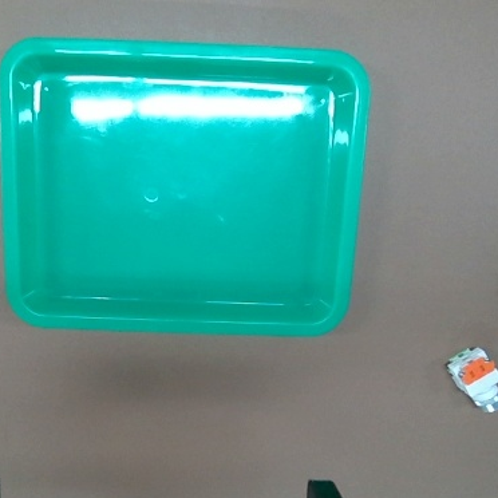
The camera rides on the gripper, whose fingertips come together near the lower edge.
Euclidean distance to the green tray @ (177, 51) from fingertips (inches) = 16
